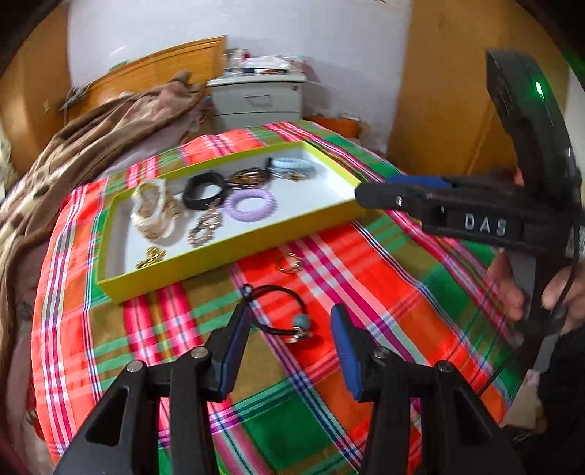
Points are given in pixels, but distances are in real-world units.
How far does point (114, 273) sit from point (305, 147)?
29.1 centimetres

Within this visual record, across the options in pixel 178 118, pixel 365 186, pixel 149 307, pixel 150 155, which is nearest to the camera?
pixel 365 186

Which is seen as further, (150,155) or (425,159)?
(425,159)

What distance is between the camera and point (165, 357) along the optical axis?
0.454 feet

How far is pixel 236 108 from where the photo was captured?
792 millimetres

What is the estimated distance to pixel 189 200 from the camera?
0.230 m

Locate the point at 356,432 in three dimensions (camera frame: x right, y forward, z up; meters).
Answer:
(0.044, 0.108, -0.120)

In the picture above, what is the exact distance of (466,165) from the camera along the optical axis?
614 millimetres

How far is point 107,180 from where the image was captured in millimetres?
299

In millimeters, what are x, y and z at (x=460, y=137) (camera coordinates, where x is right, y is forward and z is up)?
(678, 614, 450)

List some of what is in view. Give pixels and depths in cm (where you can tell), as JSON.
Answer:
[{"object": "purple spiral tie", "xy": [252, 203]}, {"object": "turquoise bead", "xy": [301, 322], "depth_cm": 15.3}, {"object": "black bangle", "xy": [205, 192]}, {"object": "gold ring", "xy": [288, 263]}, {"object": "yellow-green tray", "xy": [234, 251], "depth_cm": 18.6}]

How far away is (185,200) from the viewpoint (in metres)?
0.231

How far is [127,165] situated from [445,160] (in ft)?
3.775

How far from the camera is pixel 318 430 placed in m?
0.110

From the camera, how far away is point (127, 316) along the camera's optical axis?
15.5 centimetres

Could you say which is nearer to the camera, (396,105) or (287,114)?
(287,114)

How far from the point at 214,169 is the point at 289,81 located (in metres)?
0.725

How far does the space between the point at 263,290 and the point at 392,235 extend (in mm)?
152
